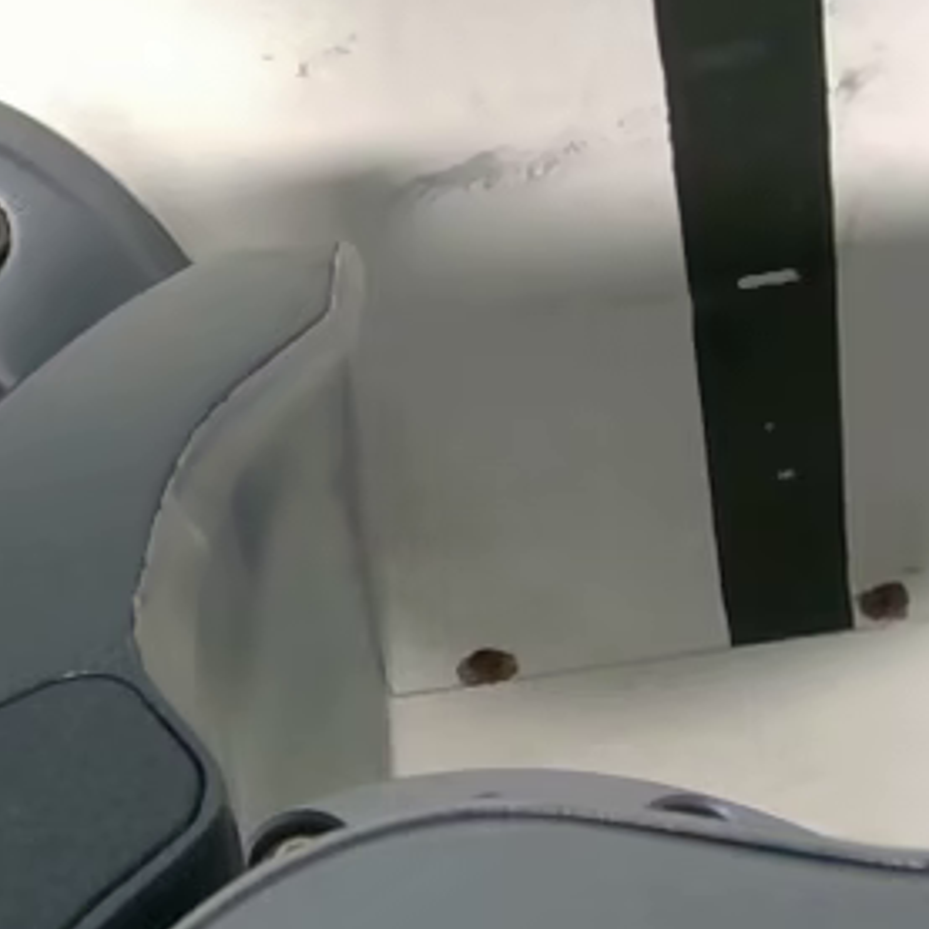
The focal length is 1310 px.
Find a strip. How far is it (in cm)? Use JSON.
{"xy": [742, 142], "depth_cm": 16.8}
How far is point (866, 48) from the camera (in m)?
0.162
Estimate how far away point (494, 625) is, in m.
0.215
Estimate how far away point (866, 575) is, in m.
0.207
